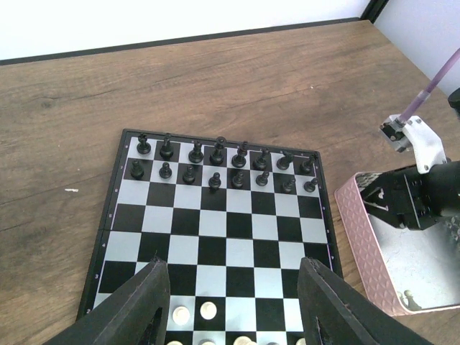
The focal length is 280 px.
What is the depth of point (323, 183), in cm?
39.3
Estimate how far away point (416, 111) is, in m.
0.542
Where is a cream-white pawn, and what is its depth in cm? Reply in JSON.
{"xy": [181, 314], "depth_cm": 27.5}
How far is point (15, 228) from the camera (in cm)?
30.4
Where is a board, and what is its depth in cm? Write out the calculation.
Pixel: (232, 244)
Endpoints: (99, 230), (338, 259)
Span in pixels = sqrt((338 - 99)^2 + (259 - 230)^2) = 241 px
Physical span ≈ 27.9 cm
Distance = focal length * physical span / span in pixels = 280 * 27.9 / 241 = 32.4 cm
